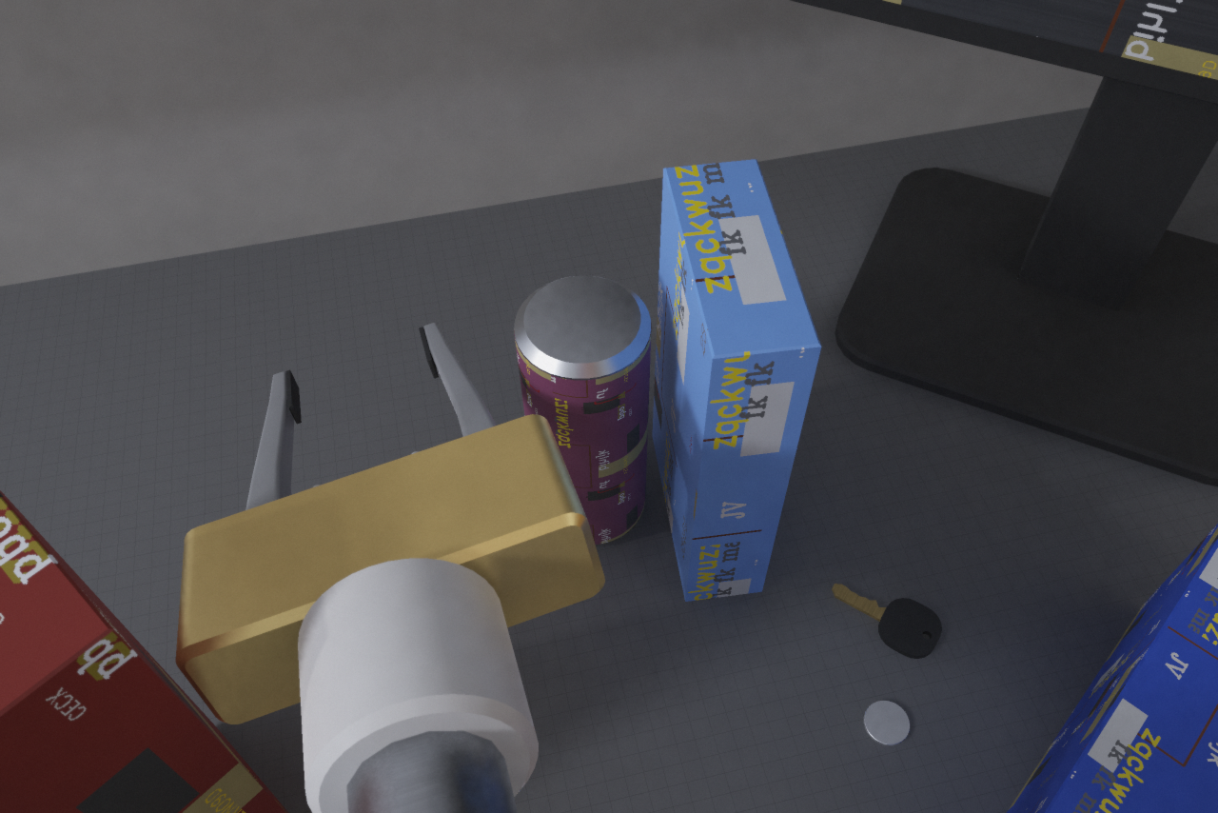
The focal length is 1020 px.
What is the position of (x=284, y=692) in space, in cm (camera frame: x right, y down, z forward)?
(-9.7, 8.6, 30.5)

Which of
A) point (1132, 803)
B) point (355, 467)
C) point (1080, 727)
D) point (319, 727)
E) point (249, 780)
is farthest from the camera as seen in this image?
point (355, 467)

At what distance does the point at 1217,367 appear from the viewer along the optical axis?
0.53 meters

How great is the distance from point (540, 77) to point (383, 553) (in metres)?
0.44

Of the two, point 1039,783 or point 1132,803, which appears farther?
point 1039,783

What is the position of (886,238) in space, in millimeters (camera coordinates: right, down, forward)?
(161, -98, 590)

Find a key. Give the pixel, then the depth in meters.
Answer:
[898, 622], 0.454 meters

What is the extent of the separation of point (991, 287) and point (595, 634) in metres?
0.30

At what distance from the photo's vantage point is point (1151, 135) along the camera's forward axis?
1.555ft

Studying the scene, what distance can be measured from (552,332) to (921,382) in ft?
0.77

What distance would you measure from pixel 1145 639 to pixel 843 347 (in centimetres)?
22.3

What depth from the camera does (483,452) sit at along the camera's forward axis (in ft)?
1.08

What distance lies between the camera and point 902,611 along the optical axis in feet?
1.50

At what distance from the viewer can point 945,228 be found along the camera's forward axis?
59.5 cm

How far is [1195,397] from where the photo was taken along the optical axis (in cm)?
51.9

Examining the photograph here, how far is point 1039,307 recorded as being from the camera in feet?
1.83

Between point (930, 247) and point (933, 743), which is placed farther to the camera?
point (930, 247)

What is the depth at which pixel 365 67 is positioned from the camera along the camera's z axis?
2.053 feet

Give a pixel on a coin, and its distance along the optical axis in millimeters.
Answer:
[886, 723], 427 millimeters
